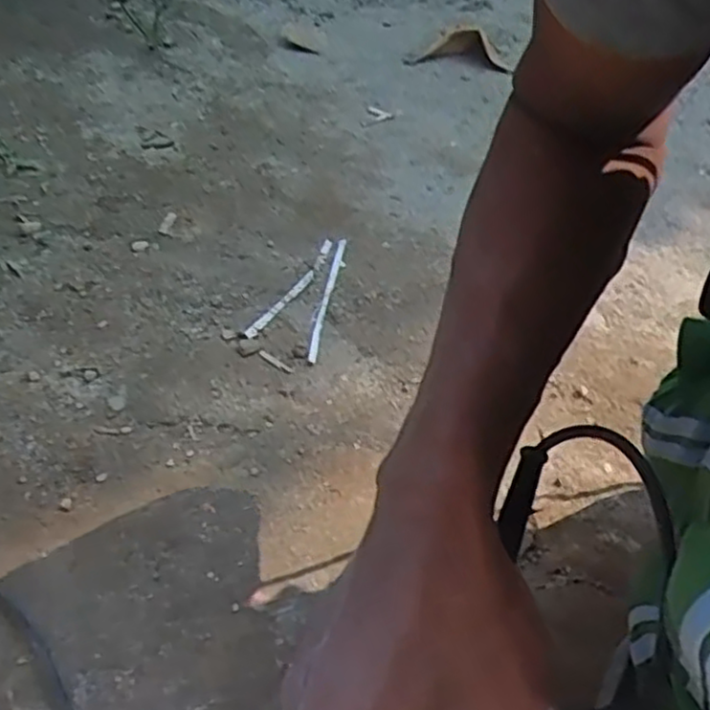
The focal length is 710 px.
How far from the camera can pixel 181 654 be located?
47.0 centimetres

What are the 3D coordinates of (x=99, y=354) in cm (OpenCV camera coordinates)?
(-24.0, 0.0, 66.9)

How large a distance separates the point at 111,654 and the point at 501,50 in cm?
116.4

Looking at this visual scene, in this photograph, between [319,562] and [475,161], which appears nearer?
[319,562]

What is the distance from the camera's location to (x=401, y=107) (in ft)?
3.676

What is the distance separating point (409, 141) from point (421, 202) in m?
0.155

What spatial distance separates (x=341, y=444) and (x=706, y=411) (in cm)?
33.9

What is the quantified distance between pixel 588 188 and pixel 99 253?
0.583 meters

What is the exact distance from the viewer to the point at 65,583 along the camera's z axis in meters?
0.495

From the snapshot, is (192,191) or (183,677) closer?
(183,677)

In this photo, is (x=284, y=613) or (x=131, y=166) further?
(x=131, y=166)

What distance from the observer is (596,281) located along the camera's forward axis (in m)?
0.355

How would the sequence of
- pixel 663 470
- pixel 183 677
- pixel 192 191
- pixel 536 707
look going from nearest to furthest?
pixel 536 707 < pixel 663 470 < pixel 183 677 < pixel 192 191

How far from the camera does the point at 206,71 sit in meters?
1.077

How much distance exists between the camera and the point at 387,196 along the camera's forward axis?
934 millimetres

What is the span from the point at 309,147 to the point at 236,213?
20.0cm

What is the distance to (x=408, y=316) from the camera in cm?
76.3

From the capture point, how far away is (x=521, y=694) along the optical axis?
0.236 metres

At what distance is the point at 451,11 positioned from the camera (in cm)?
138.6

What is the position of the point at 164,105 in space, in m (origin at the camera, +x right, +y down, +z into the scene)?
(-0.272, -0.355, 1.015)

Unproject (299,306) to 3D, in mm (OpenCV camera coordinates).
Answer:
(-59, -51, 756)

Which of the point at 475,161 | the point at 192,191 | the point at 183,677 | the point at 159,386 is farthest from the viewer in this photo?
the point at 475,161

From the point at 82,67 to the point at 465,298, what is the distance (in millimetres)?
920
